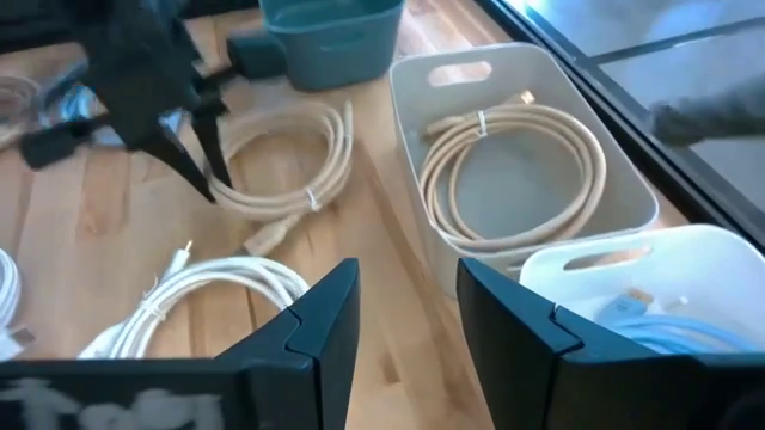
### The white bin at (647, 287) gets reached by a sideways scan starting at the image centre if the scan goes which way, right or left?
right

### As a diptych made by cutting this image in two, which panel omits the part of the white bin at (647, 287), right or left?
left

